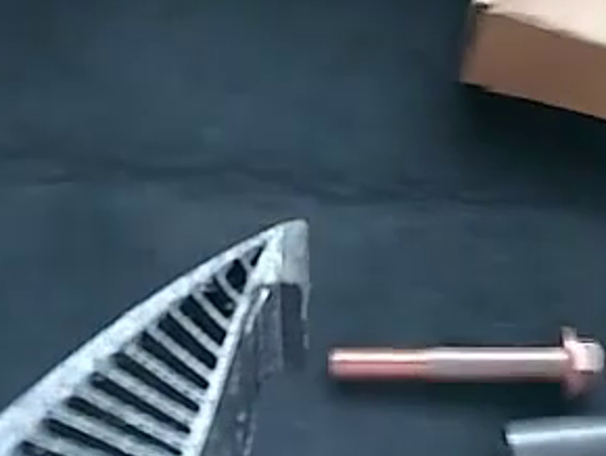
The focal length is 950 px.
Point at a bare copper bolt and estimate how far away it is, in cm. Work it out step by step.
Pixel: (456, 358)
Opposite edges: (346, 349), (602, 363)
Size in the image = sqrt((602 - 346)**2 + (363 - 349)**2) = 256 px
Physical size ~ 7.1 cm
Distance = focal length * physical size / size in the image = 950 * 7.1 / 256 = 26.3 cm
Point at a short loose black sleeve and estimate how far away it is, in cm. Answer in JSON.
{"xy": [575, 452], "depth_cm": 24.1}
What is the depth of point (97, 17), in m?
0.32
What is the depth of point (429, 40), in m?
0.33
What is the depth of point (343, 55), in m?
0.32
